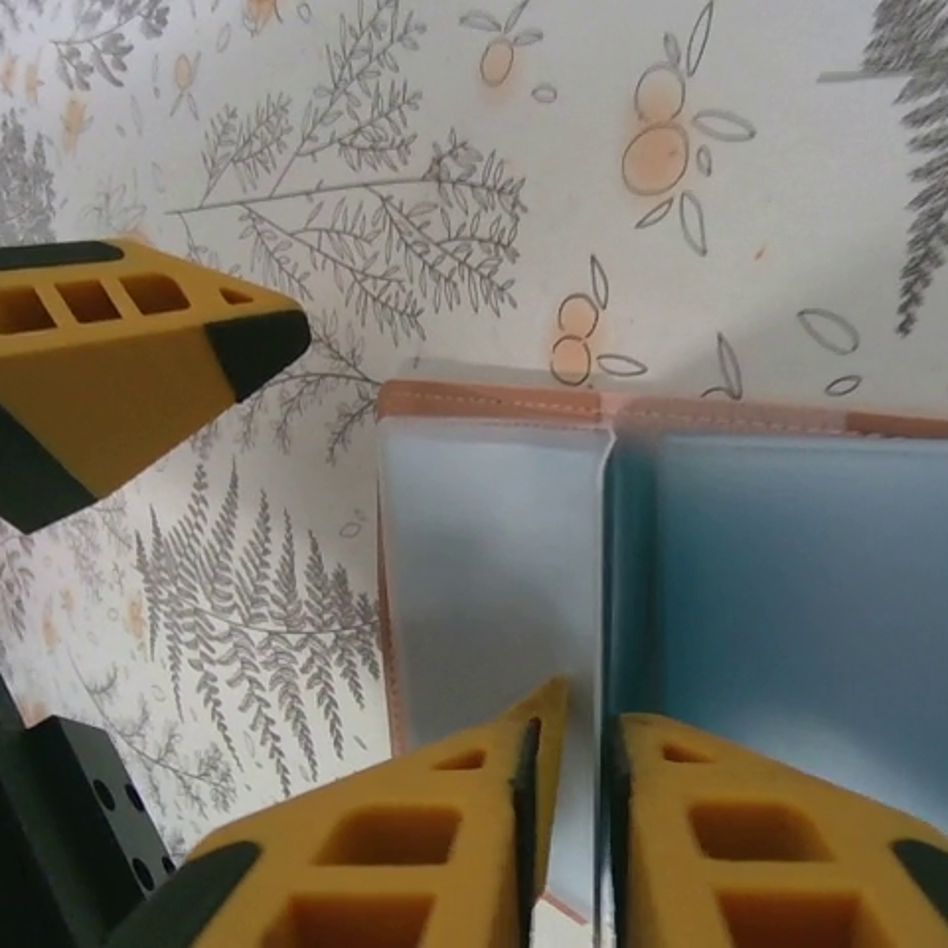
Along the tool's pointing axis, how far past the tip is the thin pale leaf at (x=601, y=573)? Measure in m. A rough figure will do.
0.04
